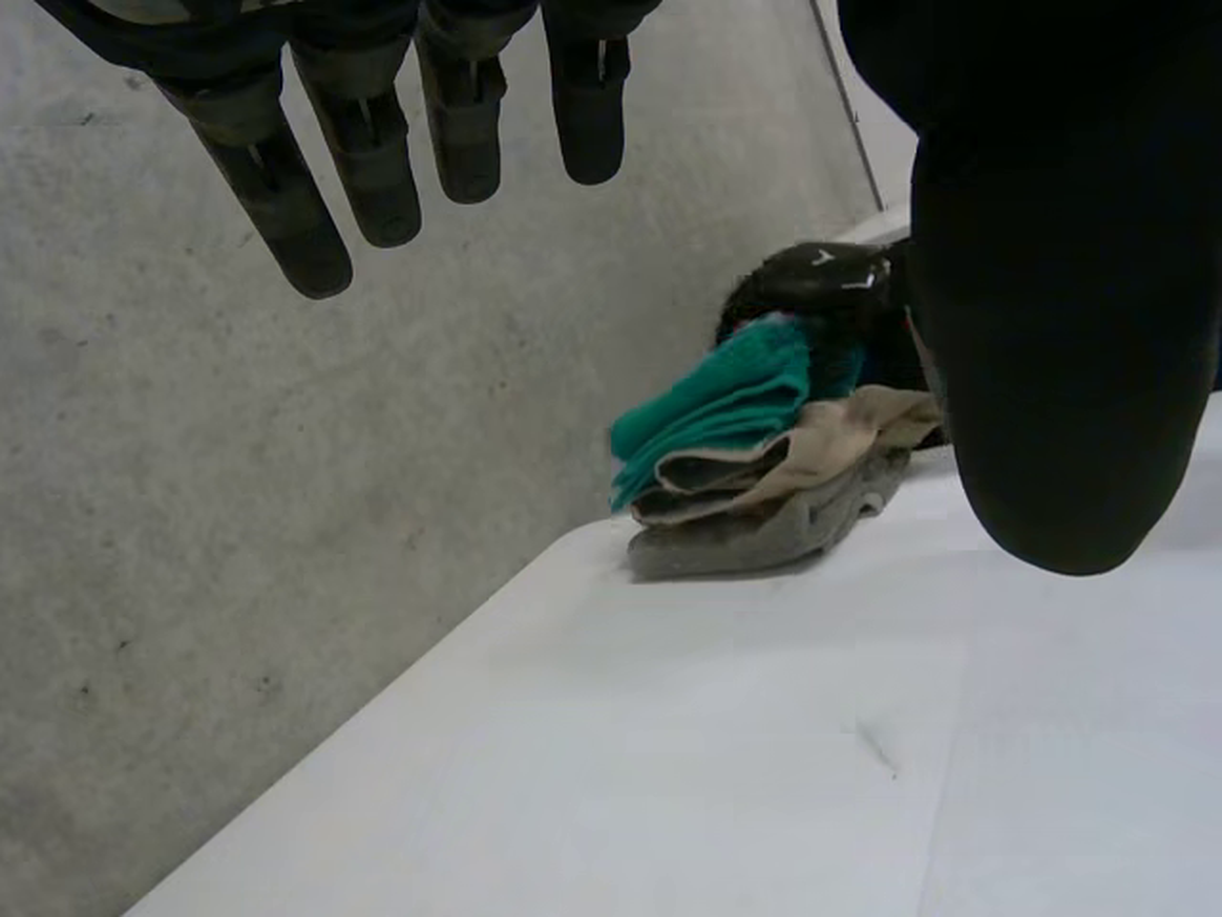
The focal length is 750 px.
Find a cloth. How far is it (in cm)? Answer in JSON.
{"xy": [804, 524], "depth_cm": 57.3}
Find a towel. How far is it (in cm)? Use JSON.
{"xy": [745, 396], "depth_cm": 58.1}
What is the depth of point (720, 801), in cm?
38.4
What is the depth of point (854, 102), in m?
2.420
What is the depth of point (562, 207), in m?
1.123
